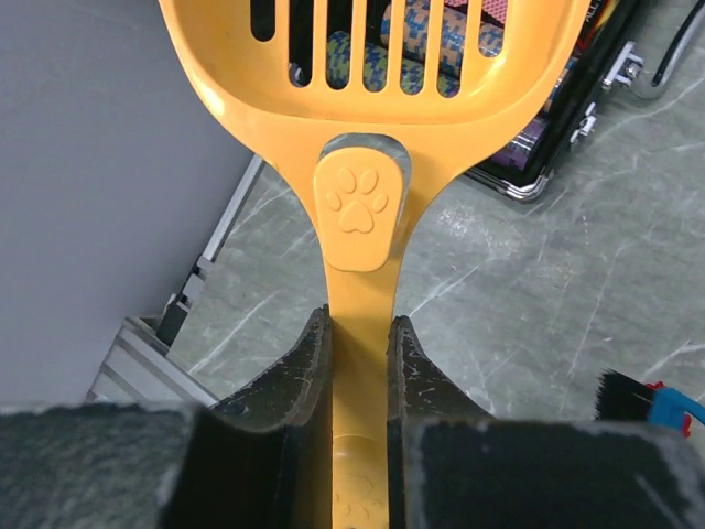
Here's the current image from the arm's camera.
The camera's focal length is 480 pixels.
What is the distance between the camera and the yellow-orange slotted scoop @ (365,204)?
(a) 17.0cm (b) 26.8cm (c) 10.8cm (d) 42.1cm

c

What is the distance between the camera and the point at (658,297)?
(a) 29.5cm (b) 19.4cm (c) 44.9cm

a

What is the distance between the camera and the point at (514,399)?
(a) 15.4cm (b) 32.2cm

b

